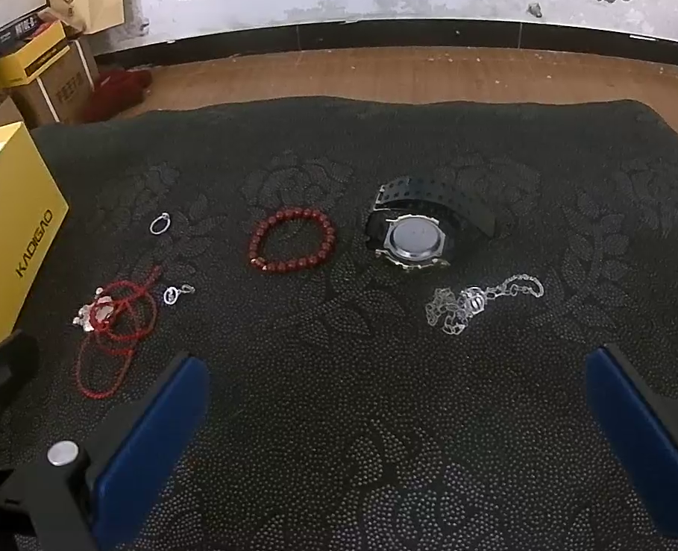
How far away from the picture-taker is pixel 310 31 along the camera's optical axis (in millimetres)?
1451

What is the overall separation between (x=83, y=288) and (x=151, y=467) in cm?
30.9

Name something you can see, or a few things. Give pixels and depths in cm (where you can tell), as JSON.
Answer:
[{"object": "dark patterned cloth", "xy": [396, 484], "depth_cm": 22.8}, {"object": "red bead bracelet", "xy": [292, 243]}]

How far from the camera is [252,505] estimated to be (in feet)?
0.749

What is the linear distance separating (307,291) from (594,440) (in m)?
0.209

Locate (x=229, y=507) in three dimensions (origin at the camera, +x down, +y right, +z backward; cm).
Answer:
(13.0, -6.4, -22.8)

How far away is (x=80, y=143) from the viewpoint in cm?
48.5

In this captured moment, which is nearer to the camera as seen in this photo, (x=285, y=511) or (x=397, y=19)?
(x=285, y=511)

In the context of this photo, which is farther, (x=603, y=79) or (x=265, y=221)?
(x=603, y=79)

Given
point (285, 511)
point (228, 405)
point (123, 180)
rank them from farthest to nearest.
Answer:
point (123, 180) → point (228, 405) → point (285, 511)

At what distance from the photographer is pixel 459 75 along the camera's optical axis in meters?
1.309

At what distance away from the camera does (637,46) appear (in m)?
1.274

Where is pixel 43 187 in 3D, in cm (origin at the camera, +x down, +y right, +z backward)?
(-7.3, -28.3, -36.0)

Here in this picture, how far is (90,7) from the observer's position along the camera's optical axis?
1.235m

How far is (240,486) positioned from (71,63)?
1595mm

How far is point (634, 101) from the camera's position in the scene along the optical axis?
42.3cm

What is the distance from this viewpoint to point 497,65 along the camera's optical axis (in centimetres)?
133.6

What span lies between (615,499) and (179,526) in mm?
243
